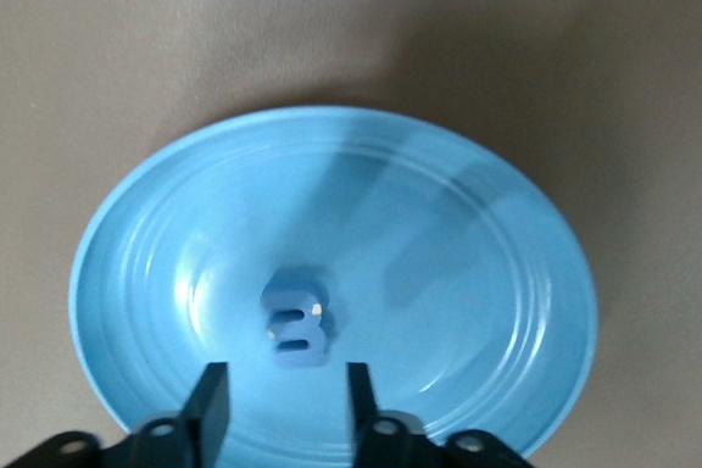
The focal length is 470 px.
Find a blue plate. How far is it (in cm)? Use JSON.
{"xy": [118, 218], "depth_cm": 16.9}
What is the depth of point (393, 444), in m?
0.109
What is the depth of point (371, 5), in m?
0.150
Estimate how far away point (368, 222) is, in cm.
17.2
